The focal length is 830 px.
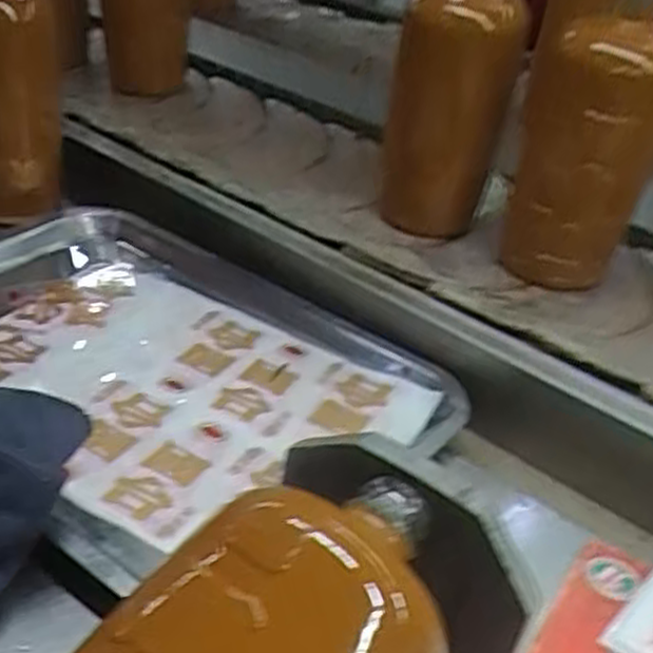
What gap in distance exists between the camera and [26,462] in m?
0.362

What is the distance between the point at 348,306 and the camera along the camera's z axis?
57.6cm

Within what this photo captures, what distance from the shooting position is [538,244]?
596mm

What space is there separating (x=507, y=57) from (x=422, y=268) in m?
0.158

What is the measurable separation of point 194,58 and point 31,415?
2.229 feet

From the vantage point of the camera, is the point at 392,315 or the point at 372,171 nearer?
the point at 392,315

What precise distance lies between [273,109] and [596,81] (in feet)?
1.386

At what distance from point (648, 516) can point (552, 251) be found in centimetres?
20.2

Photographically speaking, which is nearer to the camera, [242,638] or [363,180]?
[242,638]

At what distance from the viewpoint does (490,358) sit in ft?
1.701

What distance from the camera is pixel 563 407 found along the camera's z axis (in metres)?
0.503

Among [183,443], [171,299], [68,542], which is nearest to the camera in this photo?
[68,542]

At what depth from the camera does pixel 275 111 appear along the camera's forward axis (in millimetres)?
884

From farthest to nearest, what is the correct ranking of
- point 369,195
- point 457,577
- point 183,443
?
point 369,195, point 183,443, point 457,577

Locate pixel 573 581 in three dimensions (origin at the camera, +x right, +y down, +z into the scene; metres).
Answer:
(0.123, 0.128, 0.415)

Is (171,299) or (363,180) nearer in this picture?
(171,299)

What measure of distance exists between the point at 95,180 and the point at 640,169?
41.1cm

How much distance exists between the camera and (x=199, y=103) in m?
0.890

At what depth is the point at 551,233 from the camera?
0.590 metres

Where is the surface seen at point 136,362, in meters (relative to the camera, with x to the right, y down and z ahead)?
(-0.122, 0.023, 0.527)

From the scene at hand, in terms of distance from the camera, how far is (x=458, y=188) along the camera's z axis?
671 mm

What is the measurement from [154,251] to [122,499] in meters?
0.276

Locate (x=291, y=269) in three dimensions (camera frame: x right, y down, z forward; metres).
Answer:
(-0.026, -0.041, 0.617)
